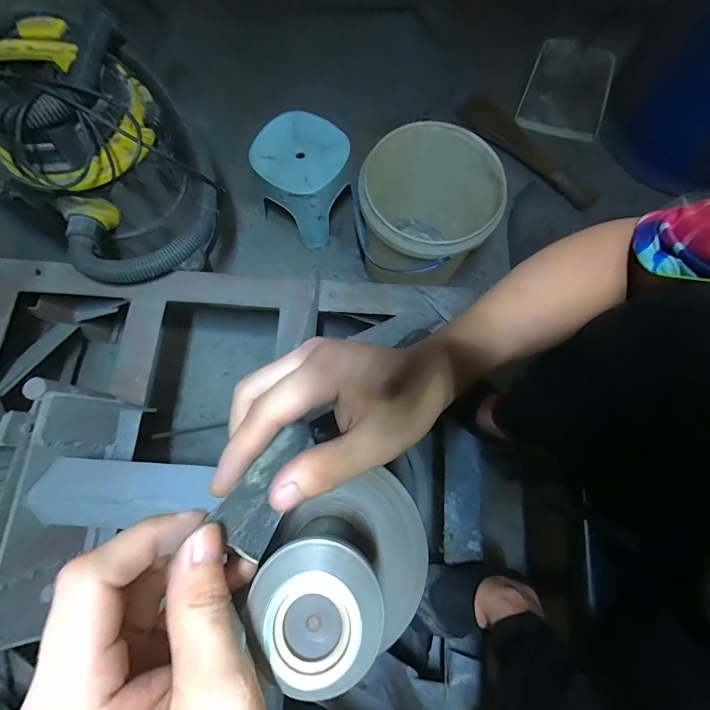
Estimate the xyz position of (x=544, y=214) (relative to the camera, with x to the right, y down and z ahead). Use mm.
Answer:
(500, -371, 944)

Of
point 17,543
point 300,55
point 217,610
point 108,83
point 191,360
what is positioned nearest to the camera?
point 217,610

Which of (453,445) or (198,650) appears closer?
(198,650)

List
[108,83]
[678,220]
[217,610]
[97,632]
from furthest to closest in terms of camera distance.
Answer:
1. [108,83]
2. [678,220]
3. [217,610]
4. [97,632]

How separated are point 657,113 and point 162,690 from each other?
1.220m

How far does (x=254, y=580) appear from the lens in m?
0.167

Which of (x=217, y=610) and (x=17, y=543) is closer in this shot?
(x=217, y=610)

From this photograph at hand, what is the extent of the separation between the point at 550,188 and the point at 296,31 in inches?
31.26

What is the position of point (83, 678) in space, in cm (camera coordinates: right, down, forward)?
(-8.0, 9.5, 10.5)

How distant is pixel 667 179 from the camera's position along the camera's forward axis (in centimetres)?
97.9

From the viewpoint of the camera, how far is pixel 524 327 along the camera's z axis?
0.804ft

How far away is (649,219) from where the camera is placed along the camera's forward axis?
26.0cm

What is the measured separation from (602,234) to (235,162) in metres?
0.983

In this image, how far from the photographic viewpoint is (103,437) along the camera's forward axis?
1.785 ft

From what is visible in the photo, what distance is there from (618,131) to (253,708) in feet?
3.933

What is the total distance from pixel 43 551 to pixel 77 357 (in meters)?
0.498

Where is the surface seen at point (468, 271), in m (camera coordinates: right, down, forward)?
(0.294, -0.217, 0.926)

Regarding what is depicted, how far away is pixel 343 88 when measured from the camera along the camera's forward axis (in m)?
0.979

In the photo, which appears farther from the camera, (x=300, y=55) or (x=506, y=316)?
(x=300, y=55)

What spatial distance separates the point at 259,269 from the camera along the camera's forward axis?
3.136ft

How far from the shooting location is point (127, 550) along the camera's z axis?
127mm

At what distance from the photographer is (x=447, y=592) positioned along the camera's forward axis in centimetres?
48.3

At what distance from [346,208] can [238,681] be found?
961mm
